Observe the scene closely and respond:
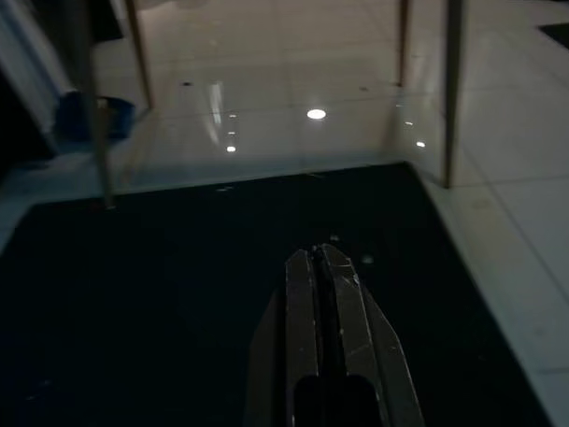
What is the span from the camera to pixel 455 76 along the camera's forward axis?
0.950m

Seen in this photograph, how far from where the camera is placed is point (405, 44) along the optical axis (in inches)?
56.42

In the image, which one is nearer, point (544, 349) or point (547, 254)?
point (544, 349)

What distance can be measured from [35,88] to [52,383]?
3.335ft

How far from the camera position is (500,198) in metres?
1.112

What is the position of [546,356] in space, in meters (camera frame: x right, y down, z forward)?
(0.558, 0.305, 0.808)

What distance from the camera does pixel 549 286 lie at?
91.1 centimetres

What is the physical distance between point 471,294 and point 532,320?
13.4 centimetres

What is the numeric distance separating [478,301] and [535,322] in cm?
12.3

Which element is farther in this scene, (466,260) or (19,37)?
(19,37)

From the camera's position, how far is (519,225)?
103.6cm

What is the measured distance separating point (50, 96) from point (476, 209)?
4.953ft

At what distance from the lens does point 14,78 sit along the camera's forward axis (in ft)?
4.086

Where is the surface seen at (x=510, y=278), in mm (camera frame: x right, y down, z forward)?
(555, 160, 930)

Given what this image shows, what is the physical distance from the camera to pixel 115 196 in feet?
4.075

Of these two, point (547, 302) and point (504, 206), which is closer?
point (547, 302)

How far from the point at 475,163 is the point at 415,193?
25.5 cm

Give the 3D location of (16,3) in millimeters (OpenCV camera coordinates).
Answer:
(-887, -695, 1275)

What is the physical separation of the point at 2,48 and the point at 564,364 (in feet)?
5.716

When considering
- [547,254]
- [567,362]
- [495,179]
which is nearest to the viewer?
[567,362]

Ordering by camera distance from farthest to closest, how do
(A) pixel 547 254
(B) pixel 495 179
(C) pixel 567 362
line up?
(B) pixel 495 179
(A) pixel 547 254
(C) pixel 567 362

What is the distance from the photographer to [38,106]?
1.351 m

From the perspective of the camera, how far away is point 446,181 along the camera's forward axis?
1.146 metres
